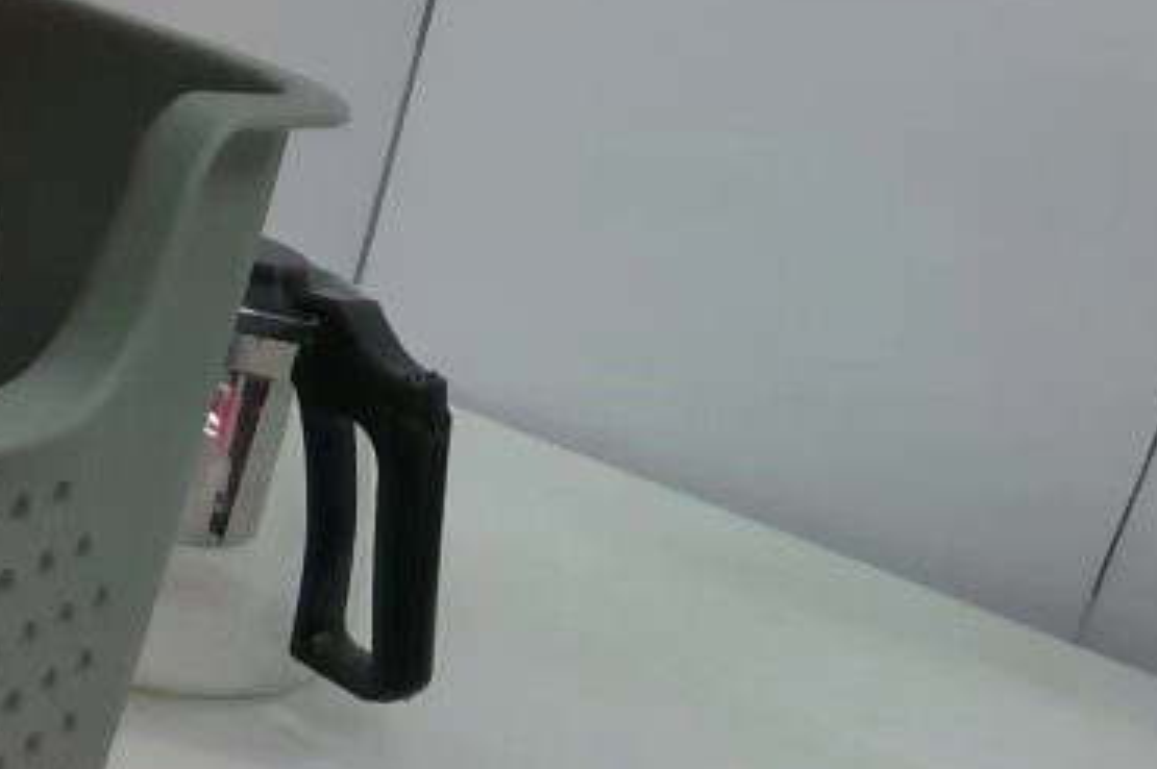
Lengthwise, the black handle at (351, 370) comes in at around four inches.
